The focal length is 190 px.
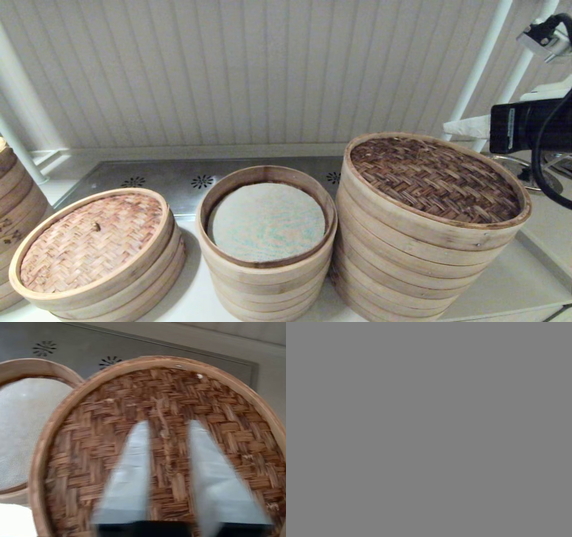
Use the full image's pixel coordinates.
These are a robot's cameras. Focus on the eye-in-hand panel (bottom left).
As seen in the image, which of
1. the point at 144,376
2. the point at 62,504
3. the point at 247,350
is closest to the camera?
the point at 62,504

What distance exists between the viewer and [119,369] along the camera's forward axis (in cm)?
25.9

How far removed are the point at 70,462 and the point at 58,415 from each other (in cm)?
5.9

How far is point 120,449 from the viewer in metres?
0.207

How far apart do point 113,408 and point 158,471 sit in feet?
0.309

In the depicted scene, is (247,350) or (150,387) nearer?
(150,387)

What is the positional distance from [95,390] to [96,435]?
0.222 ft

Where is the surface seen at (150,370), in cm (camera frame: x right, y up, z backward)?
(1.0, 8.2, -26.7)

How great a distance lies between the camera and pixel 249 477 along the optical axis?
0.189 m

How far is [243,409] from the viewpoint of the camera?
0.752 ft

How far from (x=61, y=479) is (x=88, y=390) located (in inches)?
4.44

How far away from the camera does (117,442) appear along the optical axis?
210 millimetres

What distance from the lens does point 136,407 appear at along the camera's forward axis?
0.759ft

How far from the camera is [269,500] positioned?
182mm

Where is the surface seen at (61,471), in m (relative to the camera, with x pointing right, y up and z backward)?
(-0.084, -0.043, -0.204)

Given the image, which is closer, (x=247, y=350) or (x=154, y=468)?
(x=154, y=468)

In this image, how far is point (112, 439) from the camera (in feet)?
0.696
